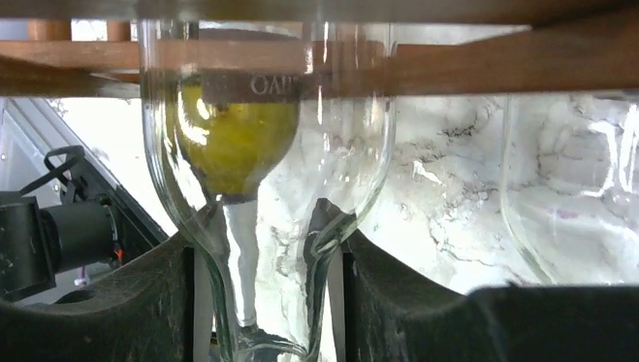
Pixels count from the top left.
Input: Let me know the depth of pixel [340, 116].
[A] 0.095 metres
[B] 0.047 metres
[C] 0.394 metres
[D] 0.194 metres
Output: [A]
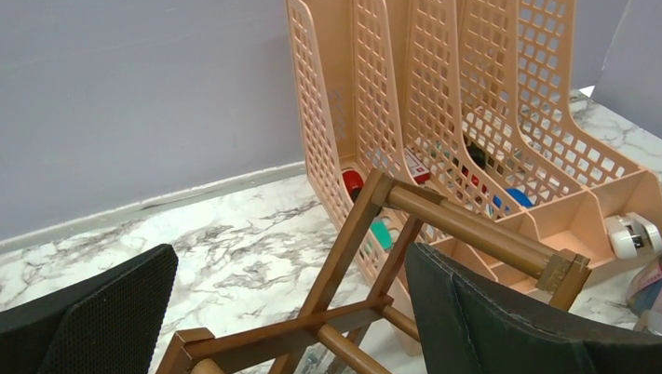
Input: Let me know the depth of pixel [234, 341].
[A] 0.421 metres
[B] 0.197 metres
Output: [B]
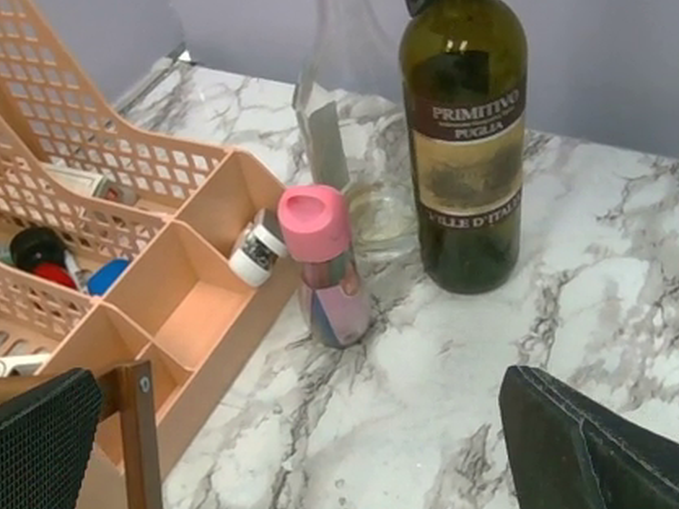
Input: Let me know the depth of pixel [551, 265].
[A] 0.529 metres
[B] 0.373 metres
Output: [A]
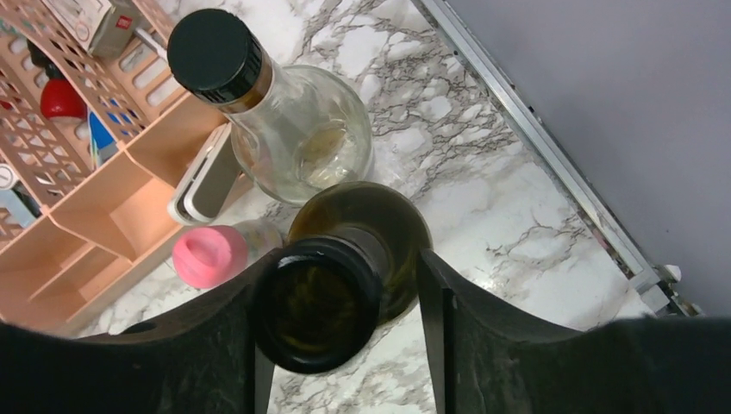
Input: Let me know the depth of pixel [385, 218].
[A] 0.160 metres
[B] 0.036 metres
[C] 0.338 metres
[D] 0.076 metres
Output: [A]
